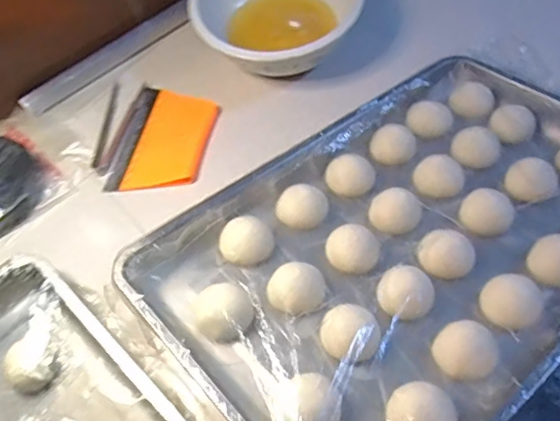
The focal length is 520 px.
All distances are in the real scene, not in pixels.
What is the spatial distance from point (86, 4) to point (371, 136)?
0.488m

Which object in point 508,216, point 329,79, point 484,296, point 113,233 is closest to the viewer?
point 484,296

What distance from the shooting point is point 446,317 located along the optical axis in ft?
1.752

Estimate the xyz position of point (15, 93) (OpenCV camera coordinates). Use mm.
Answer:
(-406, -176, 881)

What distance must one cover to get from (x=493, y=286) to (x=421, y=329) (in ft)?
0.298

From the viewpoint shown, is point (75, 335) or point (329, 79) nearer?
point (75, 335)

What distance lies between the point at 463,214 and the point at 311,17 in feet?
1.497

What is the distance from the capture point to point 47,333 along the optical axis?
627 mm

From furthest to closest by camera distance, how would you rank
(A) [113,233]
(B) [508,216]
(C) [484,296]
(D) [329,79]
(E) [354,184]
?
(D) [329,79] > (A) [113,233] > (E) [354,184] > (B) [508,216] > (C) [484,296]

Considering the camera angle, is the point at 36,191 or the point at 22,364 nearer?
the point at 22,364

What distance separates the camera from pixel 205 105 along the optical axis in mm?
828

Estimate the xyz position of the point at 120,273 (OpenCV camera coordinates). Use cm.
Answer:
(-16.5, 6.7, 55.8)

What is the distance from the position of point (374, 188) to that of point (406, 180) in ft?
0.138

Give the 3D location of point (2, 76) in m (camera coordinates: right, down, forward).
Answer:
(-0.412, -0.196, 0.857)

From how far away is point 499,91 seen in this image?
0.753 meters

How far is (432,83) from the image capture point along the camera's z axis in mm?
795

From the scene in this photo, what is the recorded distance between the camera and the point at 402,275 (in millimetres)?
533

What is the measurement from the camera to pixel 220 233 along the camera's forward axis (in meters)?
0.627

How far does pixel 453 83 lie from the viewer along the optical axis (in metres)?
0.797

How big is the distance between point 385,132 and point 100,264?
423mm

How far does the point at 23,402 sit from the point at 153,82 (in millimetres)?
524

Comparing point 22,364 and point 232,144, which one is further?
point 232,144

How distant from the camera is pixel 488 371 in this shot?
0.455m
